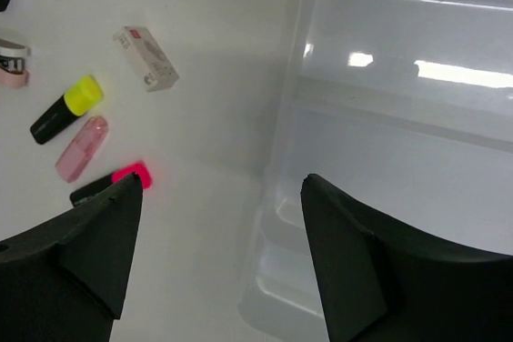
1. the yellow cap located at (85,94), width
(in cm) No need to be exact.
4
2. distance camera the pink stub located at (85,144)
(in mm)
350
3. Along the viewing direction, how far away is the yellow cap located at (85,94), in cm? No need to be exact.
33
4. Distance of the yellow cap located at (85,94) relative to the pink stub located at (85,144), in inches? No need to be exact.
2
